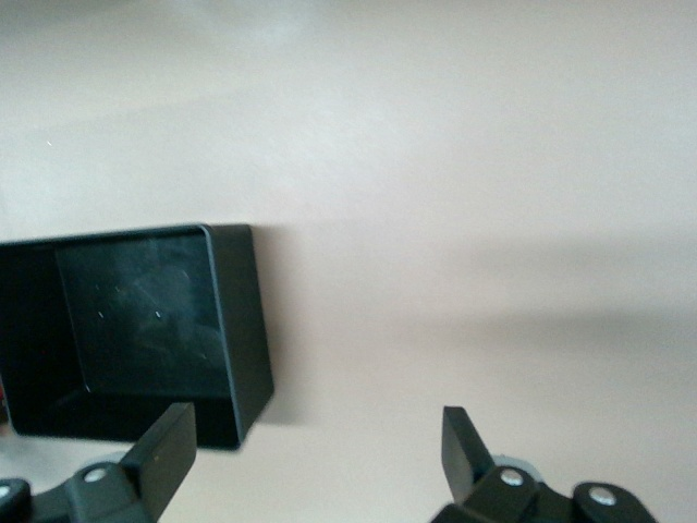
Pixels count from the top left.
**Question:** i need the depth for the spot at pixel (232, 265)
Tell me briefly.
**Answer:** Measured from the camera, the spot at pixel (232, 265) is 43.4cm away.

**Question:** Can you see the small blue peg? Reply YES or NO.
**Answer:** NO

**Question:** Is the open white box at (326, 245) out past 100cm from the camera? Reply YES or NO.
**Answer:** This photo doesn't show any open white box.

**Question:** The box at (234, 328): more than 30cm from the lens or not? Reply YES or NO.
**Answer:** YES

